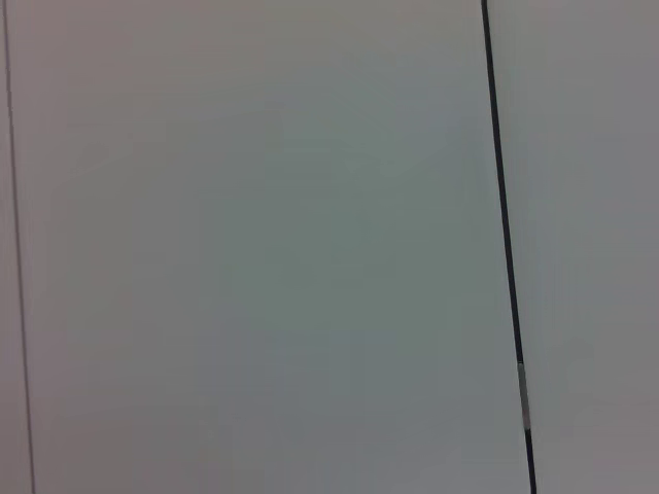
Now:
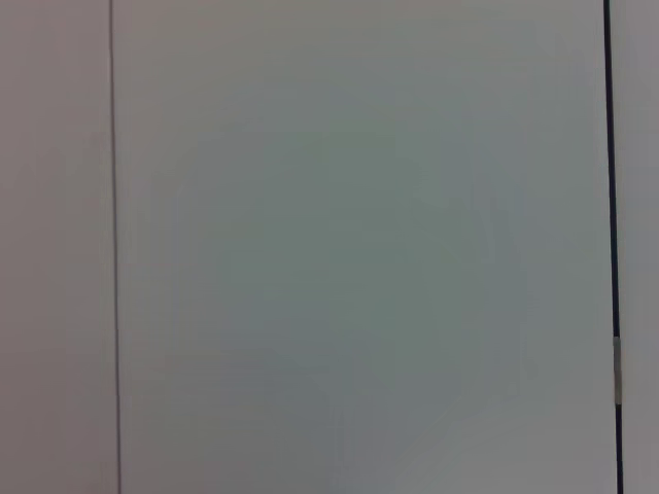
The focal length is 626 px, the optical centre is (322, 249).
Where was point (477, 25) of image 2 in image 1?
[369, 67]
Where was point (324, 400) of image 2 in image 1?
[245, 447]
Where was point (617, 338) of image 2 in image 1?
[520, 363]
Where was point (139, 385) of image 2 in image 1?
[52, 445]
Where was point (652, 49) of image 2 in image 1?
[533, 85]
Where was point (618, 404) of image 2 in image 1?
[527, 430]
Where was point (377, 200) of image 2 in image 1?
[285, 240]
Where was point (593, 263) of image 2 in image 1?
[493, 293]
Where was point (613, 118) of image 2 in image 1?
[501, 152]
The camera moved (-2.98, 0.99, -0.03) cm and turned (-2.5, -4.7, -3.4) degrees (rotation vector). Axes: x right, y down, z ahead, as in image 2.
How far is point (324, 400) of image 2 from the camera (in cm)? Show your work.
Match in image 1: (245, 447)
Lens distortion: small
Corrected for the turn = (245, 447) rotated by (2.5, 4.7, 3.4) degrees = (287, 413)
Shift in x = 287 - 324 = -37 px
Pixels from centre = 287 - 322 = -35 px
Depth = (focal length * move right - pixels from centre * move ahead) / shift = (626 * (-2.98) - (-35) * (-0.03)) / (-37) = (-1865.48 - 1.05) / (-37) = -1866.53 / (-37) = 50.4 cm
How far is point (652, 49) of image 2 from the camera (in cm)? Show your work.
Match in image 1: (533, 85)
Lens distortion: small
Corrected for the turn = (533, 85) rotated by (2.5, 4.7, 3.4) degrees = (606, 65)
Shift in x = 606 - 652 = -46 px
Pixels from centre = 606 - 322 = 284 px
Depth = (focal length * move right - pixels from centre * move ahead) / shift = (626 * (-2.98) - 284 * (-0.03)) / (-46) = (-1865.48 - (-8.52)) / (-46) = -1856.96 / (-46) = 40.4 cm
